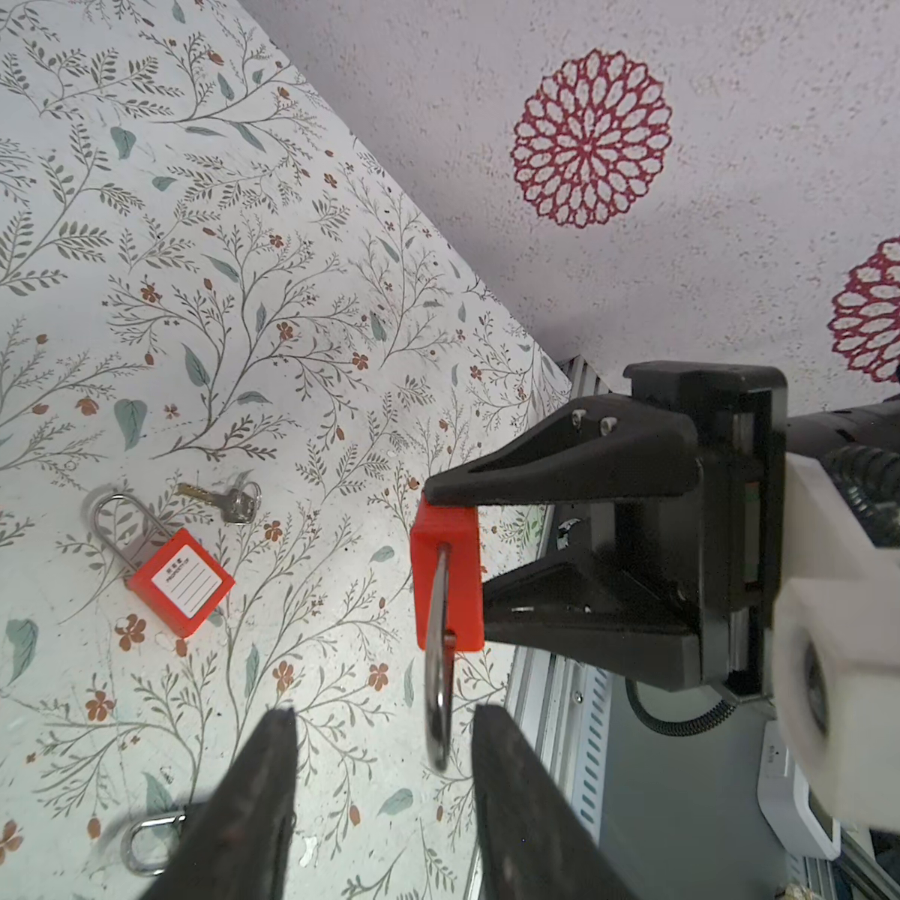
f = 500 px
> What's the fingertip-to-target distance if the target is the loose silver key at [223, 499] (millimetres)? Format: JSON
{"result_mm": 268}
